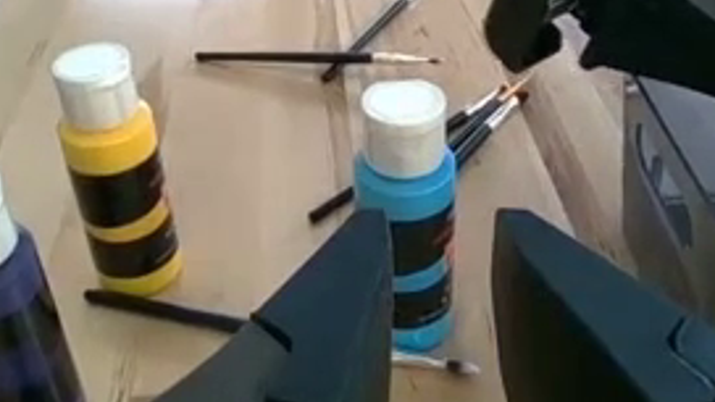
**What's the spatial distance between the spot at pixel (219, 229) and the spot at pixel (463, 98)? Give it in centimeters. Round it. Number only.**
15

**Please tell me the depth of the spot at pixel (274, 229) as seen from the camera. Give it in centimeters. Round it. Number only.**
37

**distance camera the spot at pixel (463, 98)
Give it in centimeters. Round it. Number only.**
45

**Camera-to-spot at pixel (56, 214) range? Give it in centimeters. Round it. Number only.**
39

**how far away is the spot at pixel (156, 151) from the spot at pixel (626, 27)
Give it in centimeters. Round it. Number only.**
18

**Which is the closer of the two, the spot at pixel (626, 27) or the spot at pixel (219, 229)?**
spot at pixel (626, 27)

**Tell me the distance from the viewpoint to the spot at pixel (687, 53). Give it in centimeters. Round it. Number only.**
29

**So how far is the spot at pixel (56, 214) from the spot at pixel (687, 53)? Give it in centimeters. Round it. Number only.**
27

